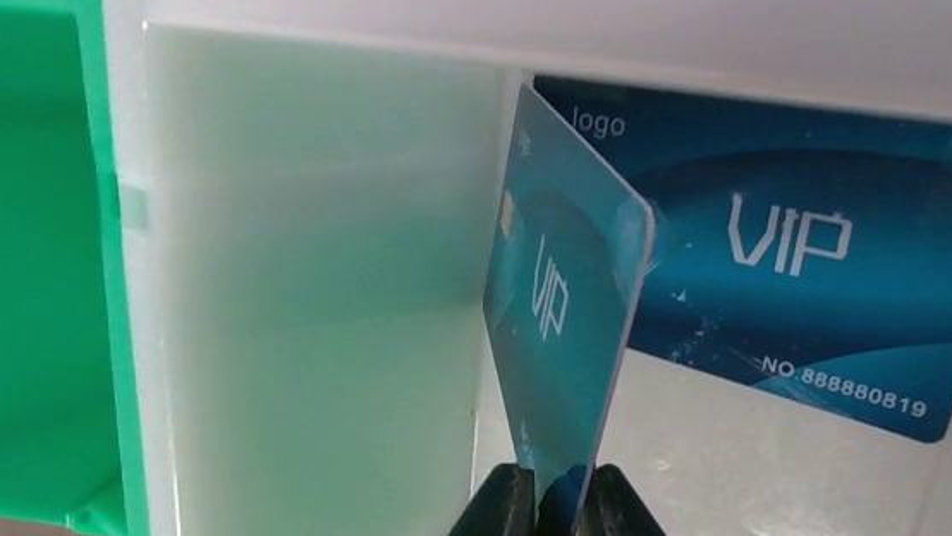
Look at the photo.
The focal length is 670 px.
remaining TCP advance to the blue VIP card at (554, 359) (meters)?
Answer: 0.010 m.
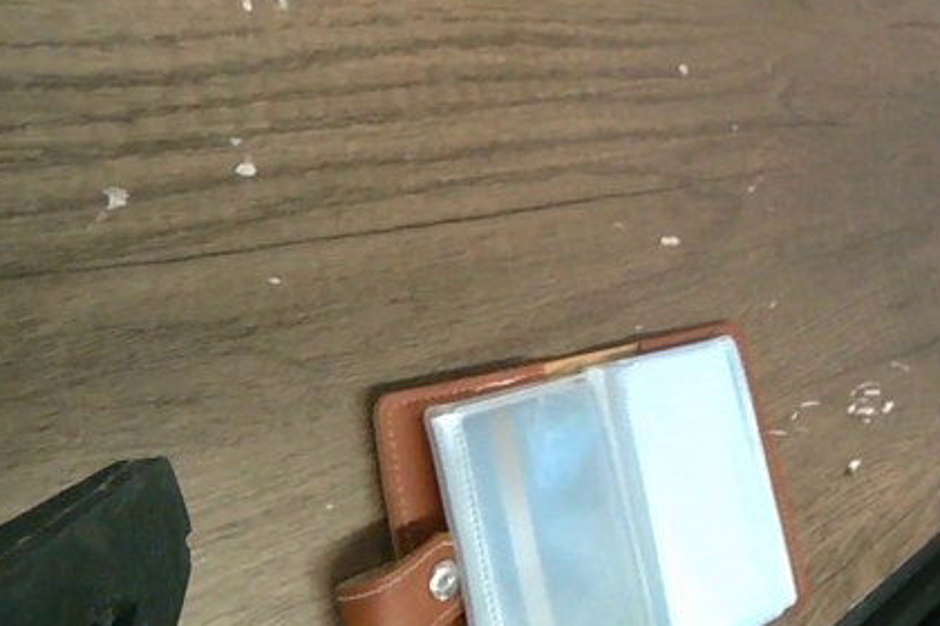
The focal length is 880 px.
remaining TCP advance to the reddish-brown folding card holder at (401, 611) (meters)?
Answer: 0.074 m.
